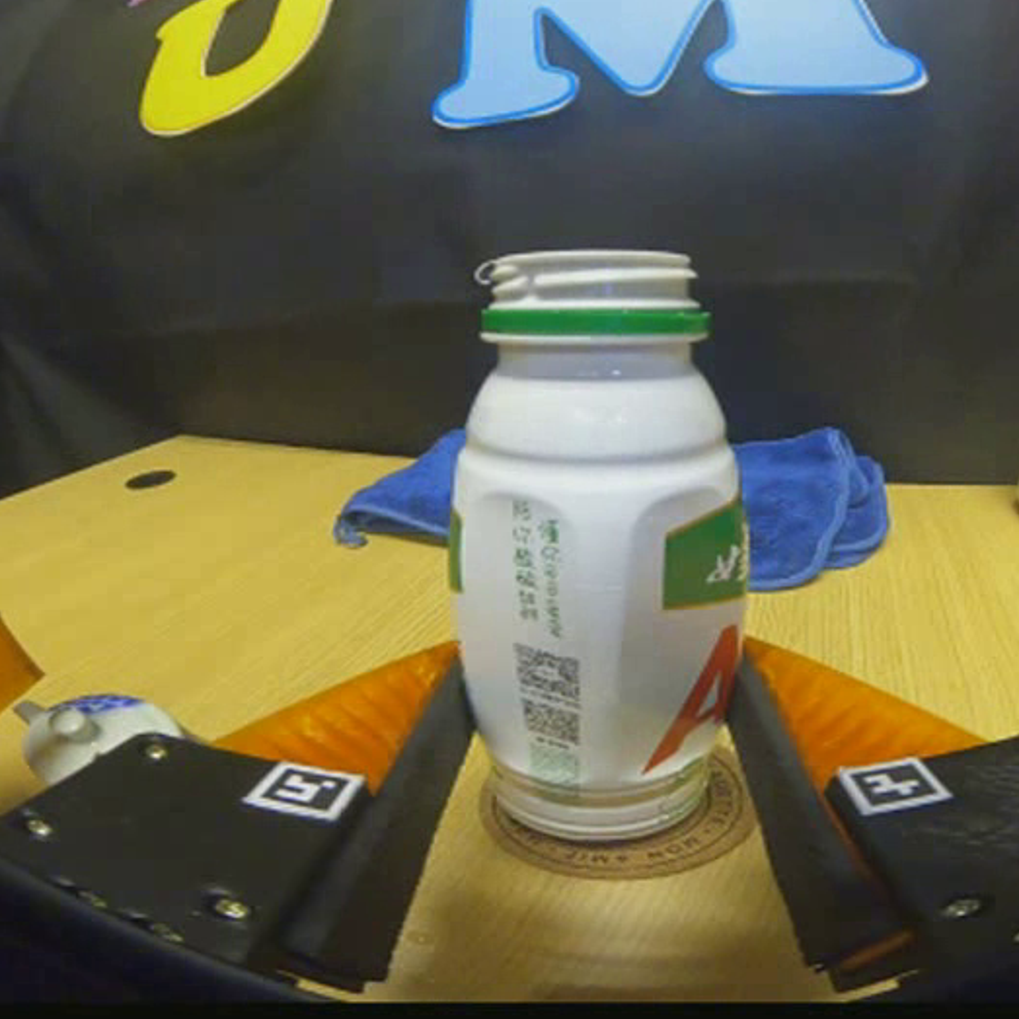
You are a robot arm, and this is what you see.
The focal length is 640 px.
Q1. If you stood in front of the camera looking at it, would the coaster @ 680,848 be on your right?
(a) yes (b) no
A1. b

Q2. Where should a robot be, right or left of the coaster @ 680,848, to push it away from the side edge of the picture it's nearest?
(a) right (b) left
A2. a

